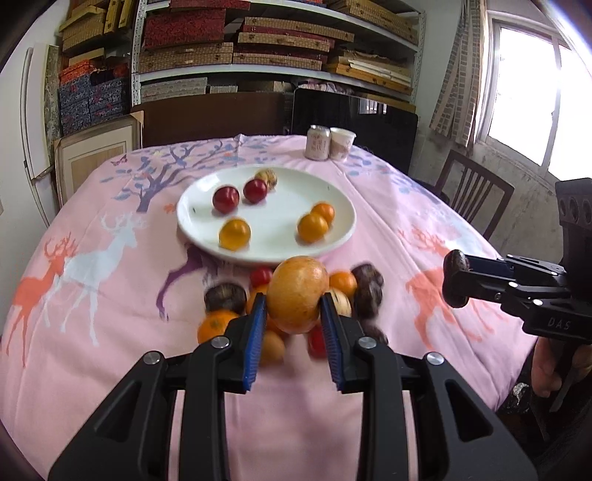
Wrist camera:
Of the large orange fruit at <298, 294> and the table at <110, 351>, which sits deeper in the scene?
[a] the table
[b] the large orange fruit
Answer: a
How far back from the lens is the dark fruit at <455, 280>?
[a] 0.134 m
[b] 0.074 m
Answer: a
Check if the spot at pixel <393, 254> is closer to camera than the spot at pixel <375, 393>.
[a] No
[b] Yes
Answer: a
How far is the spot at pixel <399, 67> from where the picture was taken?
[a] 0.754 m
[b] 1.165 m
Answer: b
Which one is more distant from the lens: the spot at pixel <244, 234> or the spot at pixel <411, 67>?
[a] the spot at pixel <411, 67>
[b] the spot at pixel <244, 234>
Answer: a
